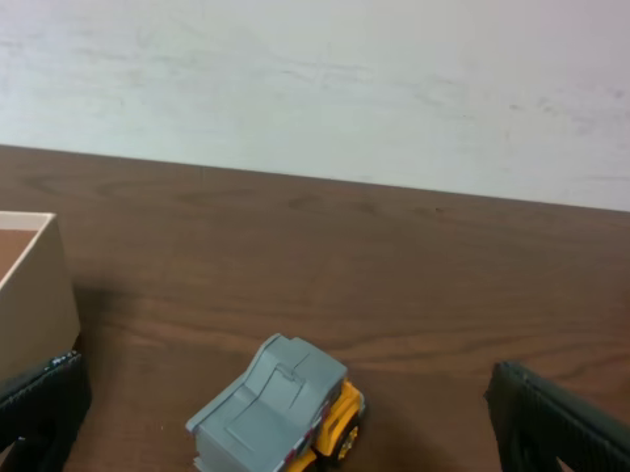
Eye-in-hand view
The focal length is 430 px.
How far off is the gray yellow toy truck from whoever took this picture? Approx. 20.6 centimeters.
